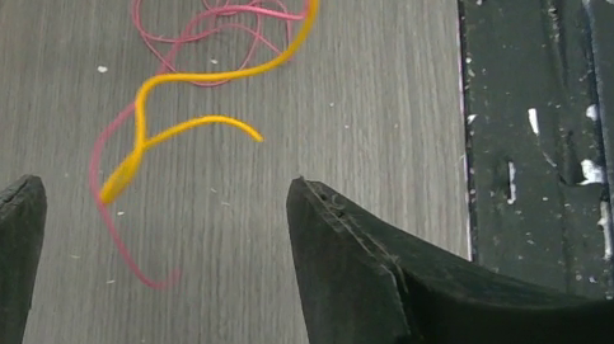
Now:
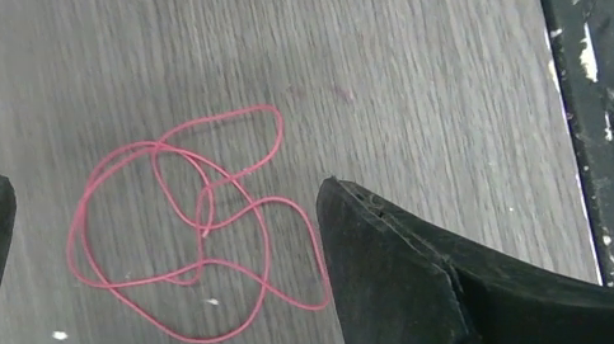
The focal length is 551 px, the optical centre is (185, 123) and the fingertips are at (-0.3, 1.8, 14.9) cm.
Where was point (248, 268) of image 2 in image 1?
[242, 44]
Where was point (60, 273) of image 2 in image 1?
[116, 28]
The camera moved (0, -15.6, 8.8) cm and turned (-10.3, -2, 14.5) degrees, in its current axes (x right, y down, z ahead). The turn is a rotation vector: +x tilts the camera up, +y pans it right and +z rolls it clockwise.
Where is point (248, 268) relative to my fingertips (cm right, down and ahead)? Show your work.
In image 1: (242, 44)
Lens distortion: small
With the camera's turn undone = (242, 44) rotated by (10.3, 2, -14.5) degrees = (229, -75)
Parallax in y = -75 - 268 = -343 px
Pixels from centre = -75 - 123 = -198 px
Depth = (focal length * move down - pixels from centre * move ahead) / parallax = (551 * (-15.6) - (-198) * 8.8) / (-343) = (-8595.6 - (-1742.4)) / (-343) = -6853.2 / (-343) = 20.0 cm
Right of the camera = (x - centre x) * depth / focal length = (248 - 185) * 20.0 / 551 = 2.3 cm
Down from the camera = (y - centre y) * depth / focal length = (268 - 123) * 20.0 / 551 = 5.3 cm
Offset = (right, down, depth) - fingertips = (2.3, 5.3, 20.0) - (-0.3, 1.8, 14.9) = (2.6, 3.5, 5.1) cm
Between the fingers? no
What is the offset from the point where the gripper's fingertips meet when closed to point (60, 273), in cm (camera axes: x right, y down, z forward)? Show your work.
In image 1: (116, 28)
Lens distortion: small
With the camera's turn undone = (116, 28) rotated by (10.3, 2, -14.5) degrees = (97, -57)
Parallax in y = -57 - 273 = -330 px
Pixels from centre = -57 - 123 = -180 px
Depth = (focal length * move down - pixels from centre * move ahead) / parallax = (551 * (-15.6) - (-180) * 8.8) / (-330) = (-8595.6 - (-1584)) / (-330) = -7011.6 / (-330) = 21.2 cm
Right of the camera = (x - centre x) * depth / focal length = (60 - 185) * 21.2 / 551 = -4.8 cm
Down from the camera = (y - centre y) * depth / focal length = (273 - 123) * 21.2 / 551 = 5.8 cm
Offset = (right, down, depth) - fingertips = (-4.8, 5.8, 21.2) - (-0.3, 1.8, 14.9) = (-4.5, 4.0, 6.3) cm
Between the fingers? no
